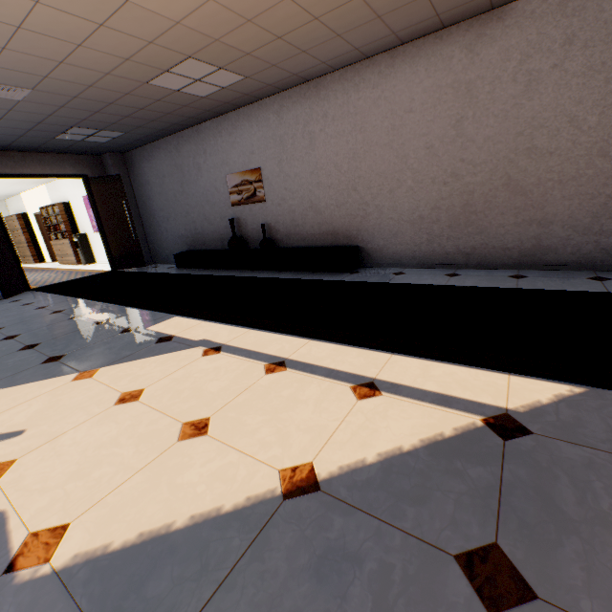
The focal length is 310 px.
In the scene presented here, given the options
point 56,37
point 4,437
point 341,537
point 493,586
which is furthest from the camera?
point 56,37

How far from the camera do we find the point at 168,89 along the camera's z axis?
454cm

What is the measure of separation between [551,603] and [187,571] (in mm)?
1141

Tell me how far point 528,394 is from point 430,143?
12.3ft

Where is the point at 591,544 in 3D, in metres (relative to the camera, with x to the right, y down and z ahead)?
(0.94, 0.79, 1.01)

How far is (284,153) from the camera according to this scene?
18.2ft

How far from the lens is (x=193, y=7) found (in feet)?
9.29

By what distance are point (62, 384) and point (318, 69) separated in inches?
199

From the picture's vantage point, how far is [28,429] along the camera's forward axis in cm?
198

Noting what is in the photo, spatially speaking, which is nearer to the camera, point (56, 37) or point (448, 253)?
point (56, 37)

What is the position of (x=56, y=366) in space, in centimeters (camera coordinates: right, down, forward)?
(-233, 57, 287)

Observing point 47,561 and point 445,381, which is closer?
point 47,561

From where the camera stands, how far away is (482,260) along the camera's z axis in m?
4.36

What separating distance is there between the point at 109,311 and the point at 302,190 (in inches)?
147

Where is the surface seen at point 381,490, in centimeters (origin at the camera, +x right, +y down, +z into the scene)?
(32, 77, 129)

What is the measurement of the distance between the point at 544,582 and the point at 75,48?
5307mm

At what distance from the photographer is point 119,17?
2.85 m

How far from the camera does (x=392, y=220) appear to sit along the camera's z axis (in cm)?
487

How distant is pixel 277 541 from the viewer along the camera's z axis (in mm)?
1135

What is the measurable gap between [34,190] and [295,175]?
12.9m

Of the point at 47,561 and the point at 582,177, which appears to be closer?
the point at 47,561

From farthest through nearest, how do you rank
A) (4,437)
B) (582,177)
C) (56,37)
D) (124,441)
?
(582,177), (56,37), (4,437), (124,441)

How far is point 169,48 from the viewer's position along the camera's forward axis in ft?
11.4
